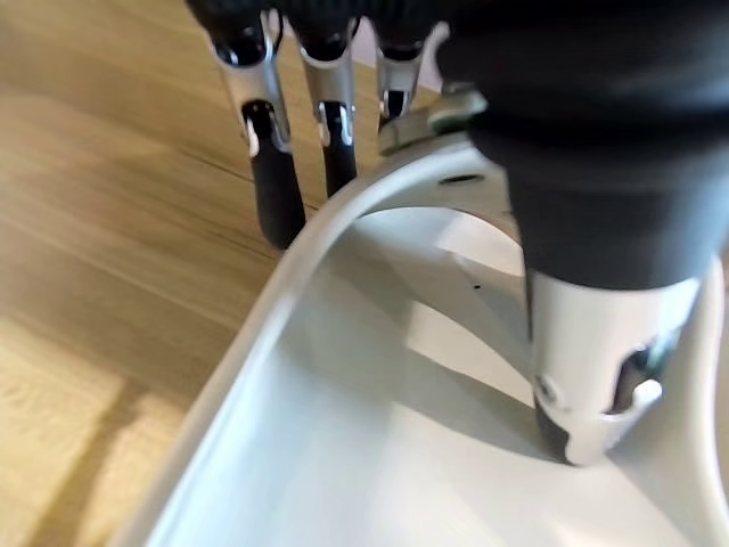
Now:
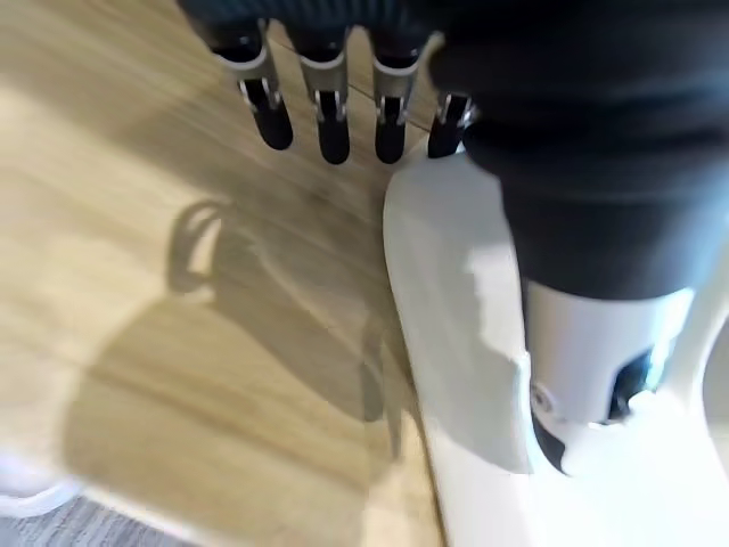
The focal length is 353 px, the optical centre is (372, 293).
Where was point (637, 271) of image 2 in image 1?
on the gripper
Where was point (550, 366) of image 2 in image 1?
on the gripper
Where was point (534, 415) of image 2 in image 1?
on the gripper
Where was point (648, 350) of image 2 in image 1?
on the gripper
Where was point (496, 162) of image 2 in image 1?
on the gripper
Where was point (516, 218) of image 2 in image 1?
on the gripper
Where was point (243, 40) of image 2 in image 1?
on the gripper
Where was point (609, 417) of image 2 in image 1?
on the gripper
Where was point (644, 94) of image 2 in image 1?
on the gripper
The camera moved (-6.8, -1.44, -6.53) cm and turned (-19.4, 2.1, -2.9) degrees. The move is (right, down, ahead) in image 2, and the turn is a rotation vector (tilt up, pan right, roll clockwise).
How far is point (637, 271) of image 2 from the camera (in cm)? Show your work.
Same point in image 1: it moves with the camera, so can't triangulate
Estimated depth ≈ 6.1 cm
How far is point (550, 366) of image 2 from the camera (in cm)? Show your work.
Same point in image 1: it moves with the camera, so can't triangulate
Estimated depth ≈ 8.0 cm
